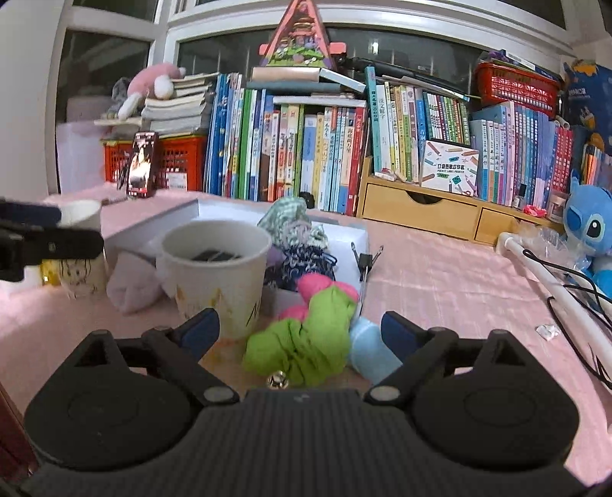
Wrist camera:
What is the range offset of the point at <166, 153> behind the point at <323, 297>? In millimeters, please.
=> 431
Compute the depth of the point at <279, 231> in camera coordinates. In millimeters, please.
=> 339
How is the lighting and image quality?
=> The scene is evenly lit and mostly clear, though fine details look a little soft.
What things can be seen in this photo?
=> There are paper cups, crumpled fabric items, a white tray, rows of books, a wooden shelf with drawers, red baskets, a phone, plush toys and cables on a pink-covered table, with a dark gripper in front.
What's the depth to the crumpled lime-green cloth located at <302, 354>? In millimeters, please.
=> 164
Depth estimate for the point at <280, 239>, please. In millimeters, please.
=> 337
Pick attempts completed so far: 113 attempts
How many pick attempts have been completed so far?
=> So far, 113 attempts have been completed.
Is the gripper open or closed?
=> The gripper is open, with a wide gap between its two fingertips.
